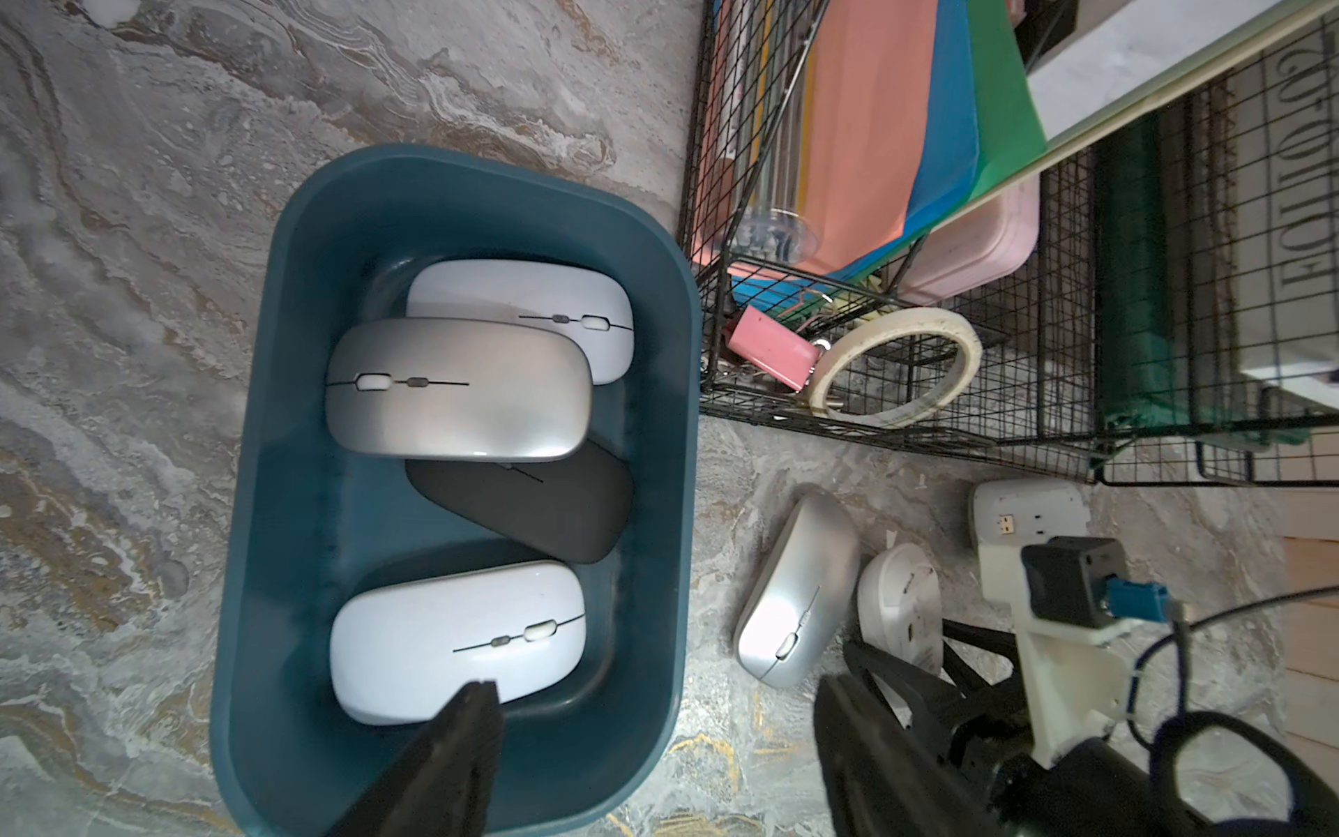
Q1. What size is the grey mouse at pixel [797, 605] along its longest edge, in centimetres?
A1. 10.7

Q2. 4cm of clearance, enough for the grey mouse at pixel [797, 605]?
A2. no

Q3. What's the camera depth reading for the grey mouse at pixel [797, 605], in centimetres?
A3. 26.8

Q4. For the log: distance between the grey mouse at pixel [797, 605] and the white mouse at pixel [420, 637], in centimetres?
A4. 19.4

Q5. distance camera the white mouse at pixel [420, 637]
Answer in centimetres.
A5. 20.6

